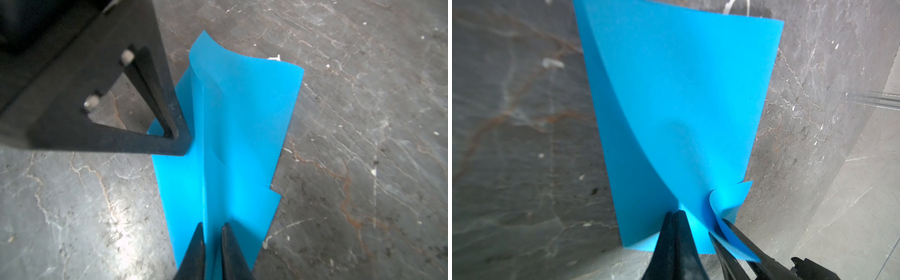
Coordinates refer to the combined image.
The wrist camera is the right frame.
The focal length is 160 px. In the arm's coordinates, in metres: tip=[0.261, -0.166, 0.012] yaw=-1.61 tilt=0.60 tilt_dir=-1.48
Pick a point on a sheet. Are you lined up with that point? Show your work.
Sheet: pixel (682, 109)
Where the gripper would land if lowered straight down: (670, 218)
Gap right in the image ≈ 0.005 m
Gap up in the image ≈ 0.064 m
Image right, in the arm's axes = (cos(yaw), sin(yaw)) = (cos(-1.61), sin(-1.61)) = (-0.039, -0.999)
Image up, in the arm's axes = (-sin(yaw), cos(yaw)) = (0.999, -0.039)
Move = gap right · image right + gap up · image up = 0.005 · (-0.039, -0.999) + 0.064 · (0.999, -0.039) = (0.064, -0.007) m
New position = tip + move = (0.261, -0.166) + (0.064, -0.007) = (0.325, -0.173) m
Distance to move = √(0.064² + (-0.007)²) = 0.064 m
Lined up (within 0.02 m)? 0.064 ≥ 0.02, so no
